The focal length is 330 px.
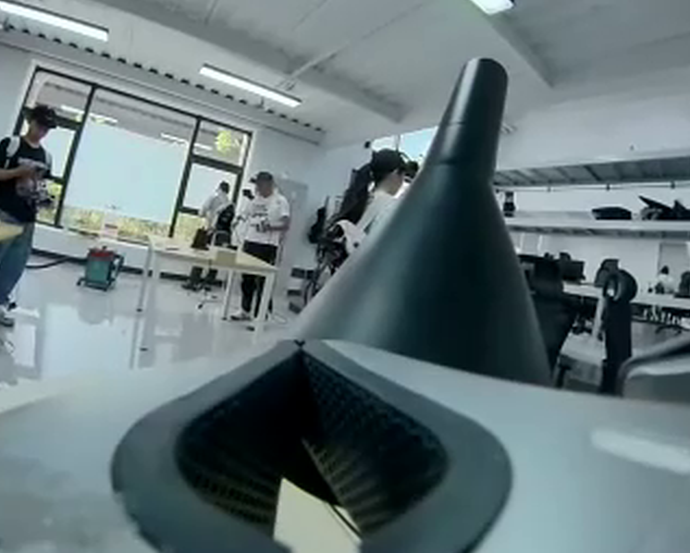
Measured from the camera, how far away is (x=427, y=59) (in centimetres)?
239.3

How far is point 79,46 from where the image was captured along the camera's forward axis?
247.7cm

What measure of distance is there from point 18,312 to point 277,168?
360.4 centimetres

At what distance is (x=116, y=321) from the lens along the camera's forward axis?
2.33 m

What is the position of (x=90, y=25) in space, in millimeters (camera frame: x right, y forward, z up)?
(-2083, 1638, 1936)

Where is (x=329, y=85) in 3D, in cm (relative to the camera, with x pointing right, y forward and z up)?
(-10.9, 291.6, 189.0)

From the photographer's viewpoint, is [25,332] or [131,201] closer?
[25,332]

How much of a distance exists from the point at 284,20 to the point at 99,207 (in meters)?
3.26

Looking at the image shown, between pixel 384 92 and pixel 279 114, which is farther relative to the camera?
pixel 279 114

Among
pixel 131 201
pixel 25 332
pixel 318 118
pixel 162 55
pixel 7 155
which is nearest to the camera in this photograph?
pixel 7 155

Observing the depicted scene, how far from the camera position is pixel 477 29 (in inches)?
73.81

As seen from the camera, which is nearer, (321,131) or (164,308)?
(164,308)

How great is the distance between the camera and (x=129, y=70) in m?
2.96

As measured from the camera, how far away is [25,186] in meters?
1.34

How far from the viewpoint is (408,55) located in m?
2.38

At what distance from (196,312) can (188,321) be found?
307mm

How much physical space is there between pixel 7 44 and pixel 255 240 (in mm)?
4006

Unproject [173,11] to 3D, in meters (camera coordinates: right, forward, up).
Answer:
(-1.406, 1.869, 2.128)

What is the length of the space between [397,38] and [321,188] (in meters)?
2.99

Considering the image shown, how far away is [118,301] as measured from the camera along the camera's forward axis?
272.3cm

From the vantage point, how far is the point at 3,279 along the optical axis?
1.44 meters

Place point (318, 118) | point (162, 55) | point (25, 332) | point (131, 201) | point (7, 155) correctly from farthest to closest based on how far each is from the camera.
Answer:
point (318, 118) > point (131, 201) > point (162, 55) > point (25, 332) > point (7, 155)

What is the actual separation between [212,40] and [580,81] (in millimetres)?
3123
